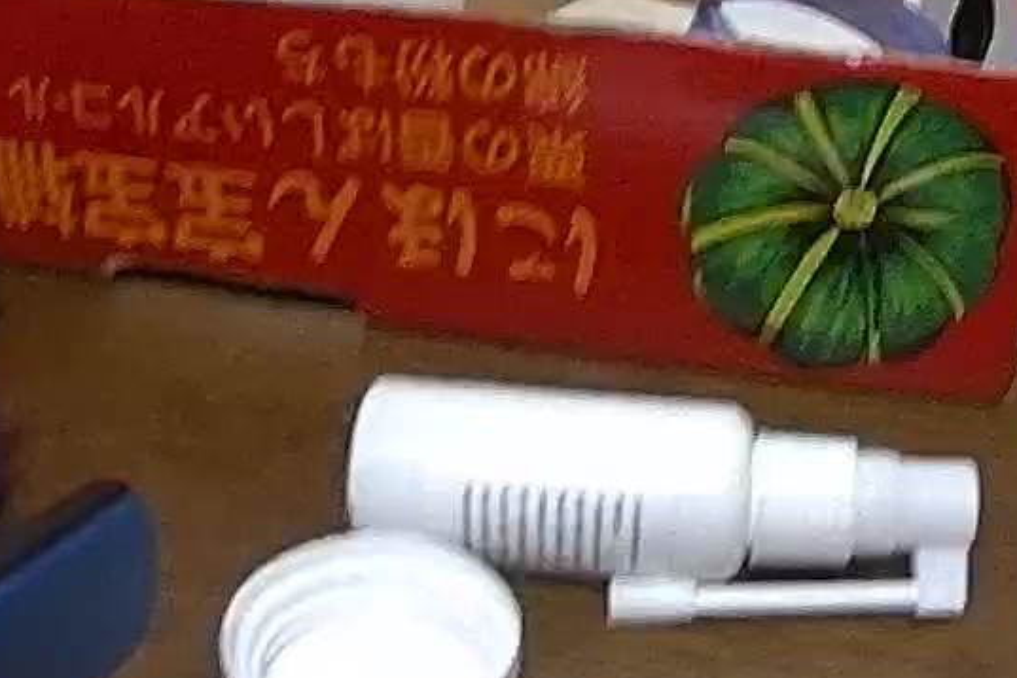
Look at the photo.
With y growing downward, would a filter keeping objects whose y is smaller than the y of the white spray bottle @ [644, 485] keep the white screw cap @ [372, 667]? no
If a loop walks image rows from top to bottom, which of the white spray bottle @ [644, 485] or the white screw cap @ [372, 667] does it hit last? the white screw cap
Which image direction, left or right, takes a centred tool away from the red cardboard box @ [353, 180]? right
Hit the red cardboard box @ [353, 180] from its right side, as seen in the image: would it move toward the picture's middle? no
